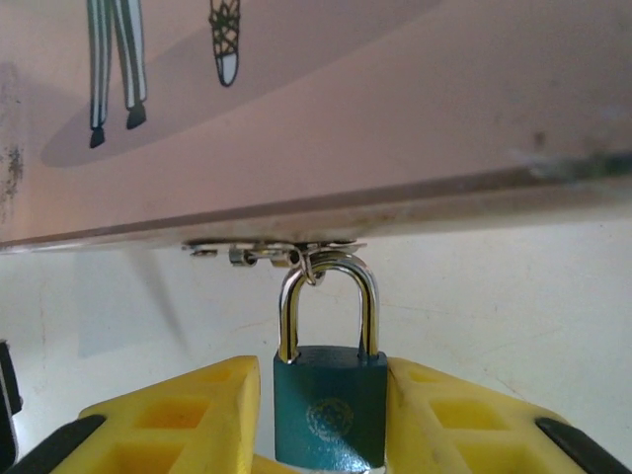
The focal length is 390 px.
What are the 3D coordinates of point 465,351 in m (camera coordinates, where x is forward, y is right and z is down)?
(0.115, 0.045, 0.034)

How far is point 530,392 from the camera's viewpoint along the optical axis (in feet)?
0.341

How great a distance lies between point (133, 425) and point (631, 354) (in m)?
0.108

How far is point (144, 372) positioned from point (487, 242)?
0.689 feet

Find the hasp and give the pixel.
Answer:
(267,248)

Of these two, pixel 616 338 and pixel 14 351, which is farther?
pixel 14 351

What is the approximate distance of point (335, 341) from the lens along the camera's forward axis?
144 mm

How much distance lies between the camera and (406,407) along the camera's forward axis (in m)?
0.069

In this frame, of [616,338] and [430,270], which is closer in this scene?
[616,338]

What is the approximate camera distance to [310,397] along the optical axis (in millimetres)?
84

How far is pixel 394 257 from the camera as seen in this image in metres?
0.128

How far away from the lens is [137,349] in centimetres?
23.6

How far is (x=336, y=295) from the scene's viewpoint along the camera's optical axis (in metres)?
0.143

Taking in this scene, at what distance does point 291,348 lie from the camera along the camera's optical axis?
0.088 m

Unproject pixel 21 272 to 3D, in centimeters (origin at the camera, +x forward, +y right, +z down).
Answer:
(38.0, -29.0, 3.5)

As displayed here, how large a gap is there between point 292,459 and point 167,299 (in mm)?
149

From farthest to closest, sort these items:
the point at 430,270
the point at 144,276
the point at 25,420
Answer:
the point at 25,420, the point at 144,276, the point at 430,270

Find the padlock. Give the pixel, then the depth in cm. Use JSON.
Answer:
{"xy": [331, 405], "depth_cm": 8.3}
